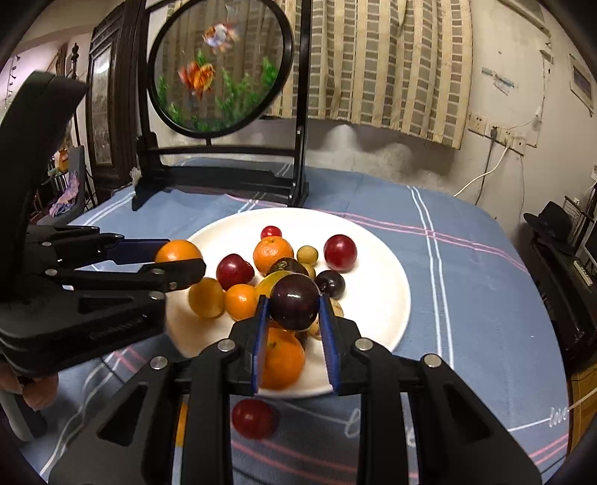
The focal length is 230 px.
To get to the plate at 376,299 in this view, which way must the small orange at 241,297 slide, left or right?
=> right
is a 1 centimeter opening between the fingers too small for the dark fruit at 295,295? (Y/N)
=> Y
For the dark fruit at 295,295 to reach the small orange at 241,297, which depth direction relative to the camera is needed: farther or closer?
=> farther
Using the wrist camera's axes, express the position of the dark fruit at 295,295 relative to the plate at 376,299 as left/right, up/down and forward/back distances. Answer in centimetres. Use signs: + is right and up and forward.
=> (-8, 3, -11)
